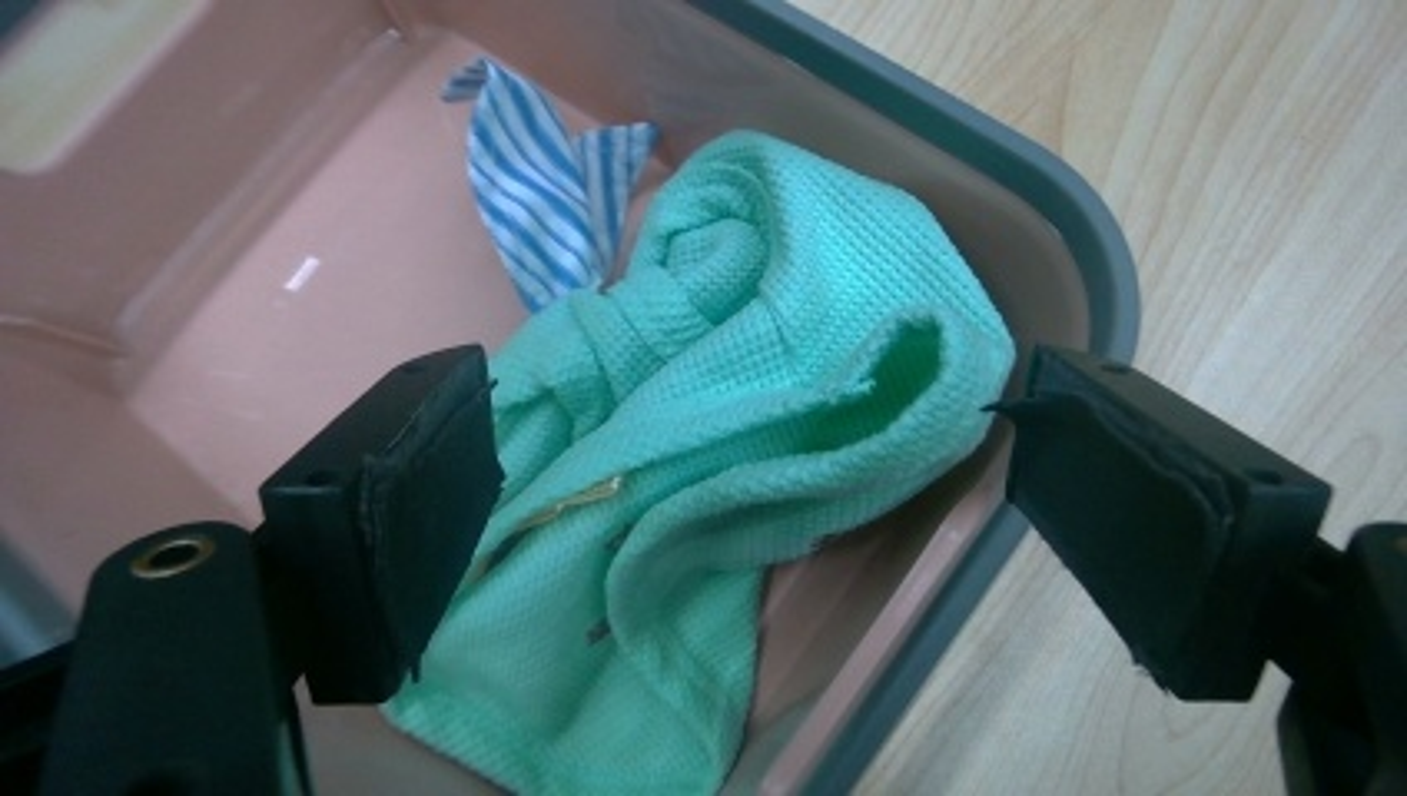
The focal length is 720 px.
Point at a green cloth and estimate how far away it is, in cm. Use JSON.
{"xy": [741, 399], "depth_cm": 16.6}
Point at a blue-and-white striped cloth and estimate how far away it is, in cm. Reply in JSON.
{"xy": [555, 177], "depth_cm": 22.5}
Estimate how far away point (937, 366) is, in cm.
14.6
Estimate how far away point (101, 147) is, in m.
0.213
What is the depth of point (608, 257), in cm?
22.5
